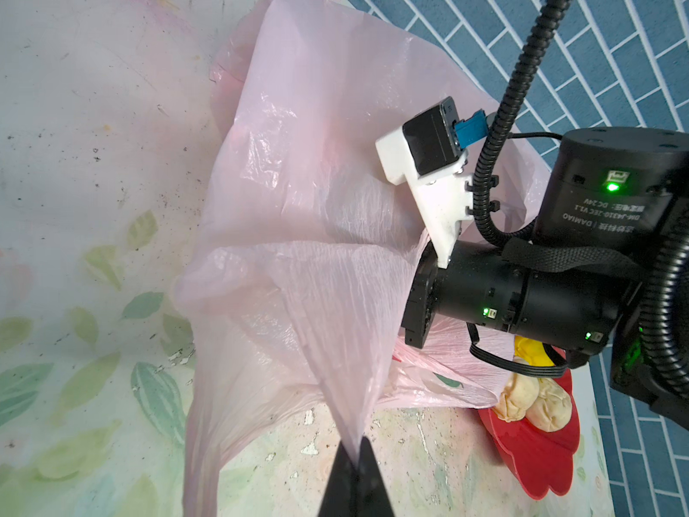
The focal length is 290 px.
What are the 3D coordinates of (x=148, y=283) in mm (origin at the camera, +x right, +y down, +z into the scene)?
(-142, 18, 215)

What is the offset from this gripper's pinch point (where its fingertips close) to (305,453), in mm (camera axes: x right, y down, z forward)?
(-34, 96, 146)

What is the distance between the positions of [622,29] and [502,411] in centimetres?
59.5

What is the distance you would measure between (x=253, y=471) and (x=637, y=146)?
29.8 cm

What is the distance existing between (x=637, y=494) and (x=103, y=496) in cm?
92.3

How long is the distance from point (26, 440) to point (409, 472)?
30.0 centimetres

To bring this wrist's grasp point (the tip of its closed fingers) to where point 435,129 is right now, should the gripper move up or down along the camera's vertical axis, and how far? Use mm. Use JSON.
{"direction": "up", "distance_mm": 124}

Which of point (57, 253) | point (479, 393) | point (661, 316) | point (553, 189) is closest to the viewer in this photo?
point (661, 316)

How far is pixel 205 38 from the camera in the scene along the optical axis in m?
0.312

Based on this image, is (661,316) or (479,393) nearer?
(661,316)

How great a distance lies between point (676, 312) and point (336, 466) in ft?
0.567

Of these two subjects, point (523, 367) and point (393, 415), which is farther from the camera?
point (393, 415)

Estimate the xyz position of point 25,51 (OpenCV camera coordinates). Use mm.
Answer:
(-223, -135, 223)

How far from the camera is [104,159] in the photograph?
0.226 meters

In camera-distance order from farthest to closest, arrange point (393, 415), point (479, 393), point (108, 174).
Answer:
1. point (393, 415)
2. point (479, 393)
3. point (108, 174)

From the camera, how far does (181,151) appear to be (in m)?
0.260

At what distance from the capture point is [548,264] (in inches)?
6.72

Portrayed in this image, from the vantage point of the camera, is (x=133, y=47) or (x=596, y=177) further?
(x=133, y=47)

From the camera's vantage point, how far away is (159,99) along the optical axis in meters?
0.265

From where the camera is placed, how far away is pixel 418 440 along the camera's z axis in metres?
0.304

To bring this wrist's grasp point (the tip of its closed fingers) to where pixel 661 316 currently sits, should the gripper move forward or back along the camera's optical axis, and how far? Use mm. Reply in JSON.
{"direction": "forward", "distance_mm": 43}

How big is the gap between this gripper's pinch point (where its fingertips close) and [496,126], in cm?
15.3

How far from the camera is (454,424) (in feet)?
1.127

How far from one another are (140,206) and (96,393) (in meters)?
0.125

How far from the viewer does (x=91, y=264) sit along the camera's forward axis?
201 millimetres

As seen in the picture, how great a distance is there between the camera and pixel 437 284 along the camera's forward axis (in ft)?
0.665

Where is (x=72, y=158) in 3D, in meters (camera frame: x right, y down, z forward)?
(-0.191, -0.065, 0.216)
